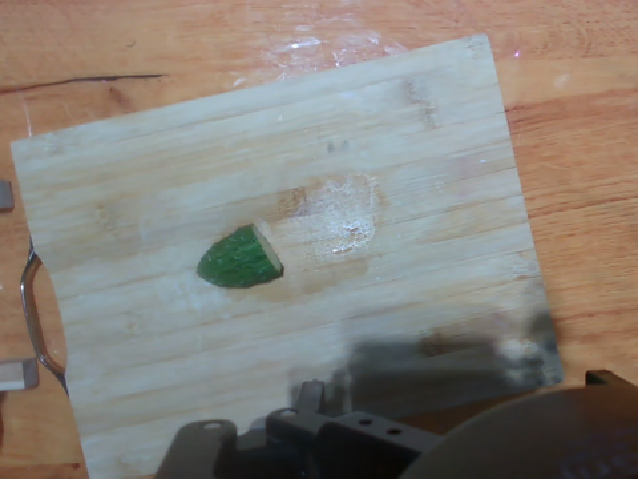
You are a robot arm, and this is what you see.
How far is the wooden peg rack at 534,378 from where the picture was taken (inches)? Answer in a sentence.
I don't see the wooden peg rack anywhere in the frame.
Point to a wooden cutting board.
419,160
Point to a cucumber.
239,257
